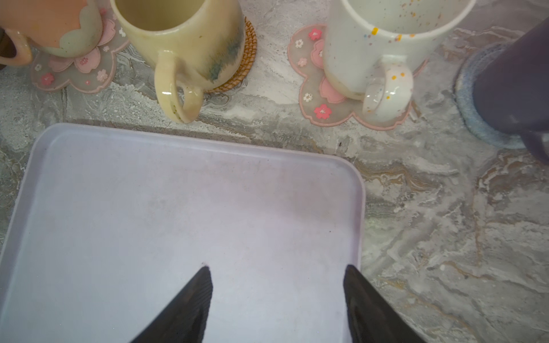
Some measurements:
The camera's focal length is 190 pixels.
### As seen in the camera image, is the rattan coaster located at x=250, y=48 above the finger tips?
Yes.

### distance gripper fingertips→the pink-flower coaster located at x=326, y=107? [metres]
Around 0.175 metres.

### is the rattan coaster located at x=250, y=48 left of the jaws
Yes.

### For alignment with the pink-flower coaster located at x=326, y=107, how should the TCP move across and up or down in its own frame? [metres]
Right 0.056 metres; up 0.048 metres.

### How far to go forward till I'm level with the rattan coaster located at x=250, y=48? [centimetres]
Around 20.4 centimetres.

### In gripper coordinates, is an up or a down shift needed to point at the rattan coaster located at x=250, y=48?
Up.

